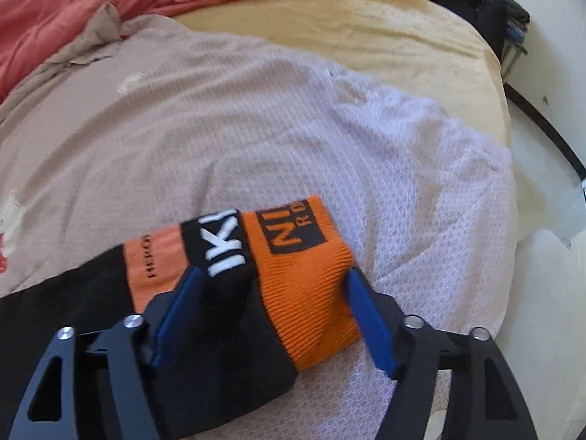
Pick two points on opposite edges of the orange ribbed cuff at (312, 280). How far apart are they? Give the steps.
Actual span ≈ 3.9 cm
Edges: (262, 293), (346, 272)
Apparent span = sqrt((346 - 262)^2 + (293 - 272)^2) = 87 px
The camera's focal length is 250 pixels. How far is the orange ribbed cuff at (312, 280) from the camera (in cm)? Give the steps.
Depth = focal length * actual span / apparent span = 250 * 3.9 / 87 = 11.2 cm
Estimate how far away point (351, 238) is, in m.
0.134
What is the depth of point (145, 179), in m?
0.159
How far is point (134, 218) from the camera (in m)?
0.145
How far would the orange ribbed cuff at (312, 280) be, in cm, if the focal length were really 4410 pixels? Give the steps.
Depth = focal length * actual span / apparent span = 4410 * 3.9 / 87 = 197.7 cm
